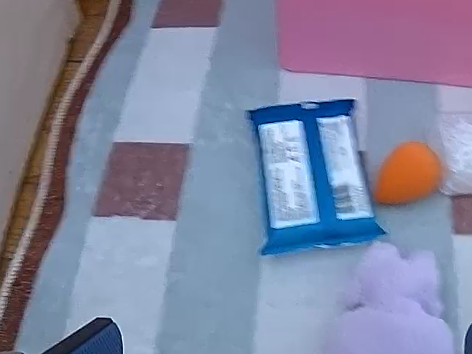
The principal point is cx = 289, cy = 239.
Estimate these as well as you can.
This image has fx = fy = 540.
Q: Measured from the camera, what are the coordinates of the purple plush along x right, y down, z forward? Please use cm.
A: (5.9, 8.2, 30.9)
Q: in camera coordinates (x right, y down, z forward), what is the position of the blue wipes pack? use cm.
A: (1.9, -1.6, 37.8)
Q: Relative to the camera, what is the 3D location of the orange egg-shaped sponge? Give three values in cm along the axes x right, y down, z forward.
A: (8.1, -1.9, 36.2)
